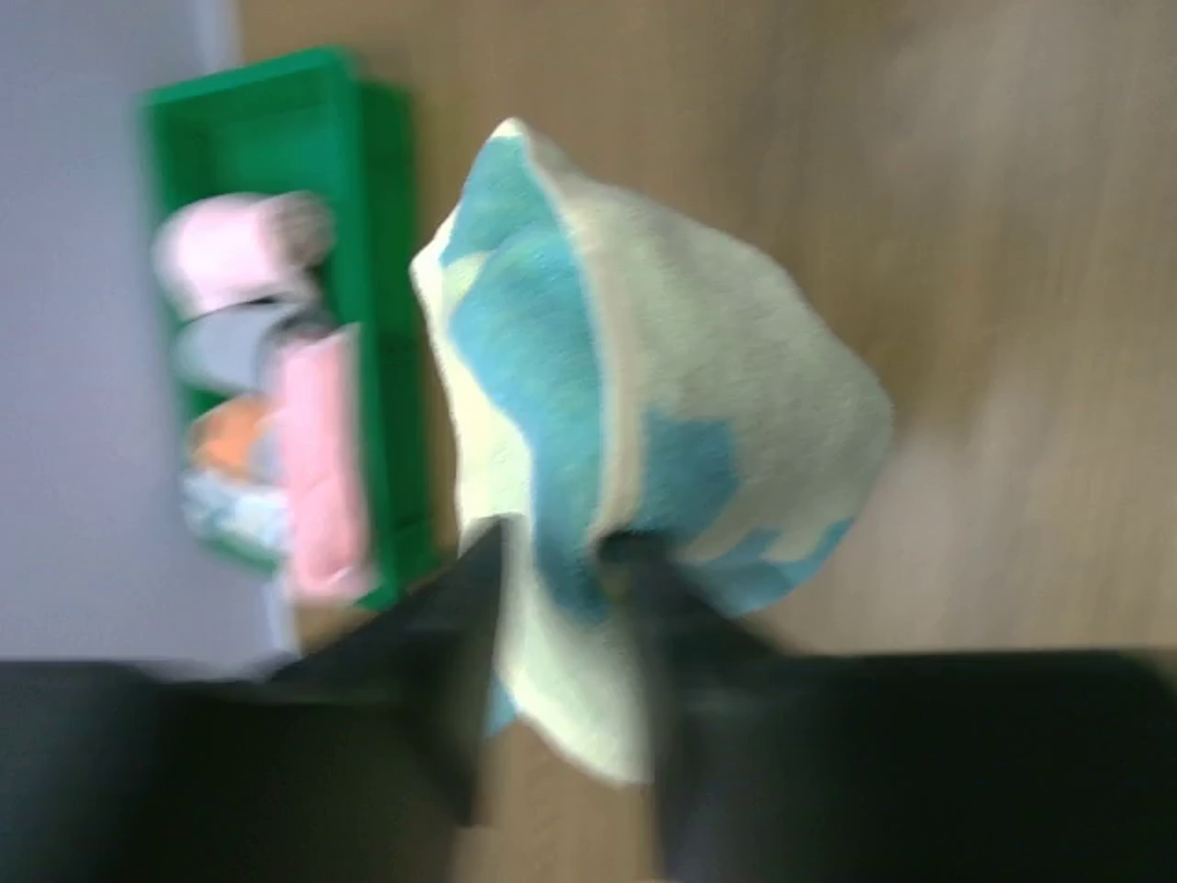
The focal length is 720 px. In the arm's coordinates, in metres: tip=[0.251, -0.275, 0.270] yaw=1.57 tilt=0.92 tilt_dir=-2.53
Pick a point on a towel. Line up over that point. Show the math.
Towel: at (611, 372)
Where the gripper would land: (893, 407)
Error right in the picture ≈ 0.018 m (measured parallel to the ground, though from here the point appears left of the landing spot)
Error up in the picture ≈ 0.033 m
Picture right, in the arm's axes = (cos(yaw), sin(yaw)) = (cos(1.57), sin(1.57)) = (0.001, 1.000)
Picture up, in the arm's axes = (-sin(yaw), cos(yaw)) = (-1.000, 0.001)
Move = error right · picture right + error up · picture up = 0.018 · (0.001, 1.000) + 0.033 · (-1.000, 0.001) = (-0.033, 0.018) m
Target = tip + move = (0.251, -0.275) + (-0.033, 0.018) = (0.218, -0.257) m
Length of the move = √((-0.033)² + 0.018²) = 0.038 m
Lined up before the move (within 0.02 m)? 0.038 ≥ 0.02, so no
